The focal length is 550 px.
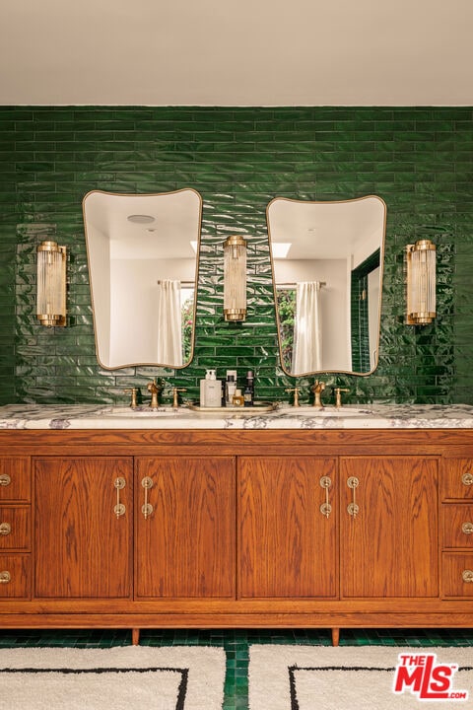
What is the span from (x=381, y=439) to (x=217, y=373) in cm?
100

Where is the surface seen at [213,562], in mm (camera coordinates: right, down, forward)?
(-99, 890, 2344)

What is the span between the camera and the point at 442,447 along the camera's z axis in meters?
2.36

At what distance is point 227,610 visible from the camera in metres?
2.34

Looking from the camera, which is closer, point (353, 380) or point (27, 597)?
point (27, 597)

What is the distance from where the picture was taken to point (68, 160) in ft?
9.84

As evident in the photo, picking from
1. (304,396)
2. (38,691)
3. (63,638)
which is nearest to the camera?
(38,691)

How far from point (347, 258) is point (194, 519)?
1597 millimetres

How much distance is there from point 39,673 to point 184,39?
2.72 m

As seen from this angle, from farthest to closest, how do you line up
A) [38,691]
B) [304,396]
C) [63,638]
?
1. [304,396]
2. [63,638]
3. [38,691]

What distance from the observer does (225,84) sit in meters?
2.79

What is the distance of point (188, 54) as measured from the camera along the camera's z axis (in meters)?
2.54

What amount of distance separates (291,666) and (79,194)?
252cm

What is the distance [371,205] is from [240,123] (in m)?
0.85

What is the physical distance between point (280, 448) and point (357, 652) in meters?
0.91

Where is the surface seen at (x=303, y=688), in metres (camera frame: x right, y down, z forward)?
(0.25, 1.25, 2.04)

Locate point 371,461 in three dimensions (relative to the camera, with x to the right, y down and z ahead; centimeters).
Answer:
(58, 46, 236)

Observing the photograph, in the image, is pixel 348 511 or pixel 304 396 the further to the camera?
pixel 304 396

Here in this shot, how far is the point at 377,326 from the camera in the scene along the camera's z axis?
297cm

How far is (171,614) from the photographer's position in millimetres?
2338

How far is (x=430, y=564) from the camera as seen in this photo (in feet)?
7.68

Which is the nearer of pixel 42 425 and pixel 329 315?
pixel 42 425

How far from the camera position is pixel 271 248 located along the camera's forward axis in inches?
117
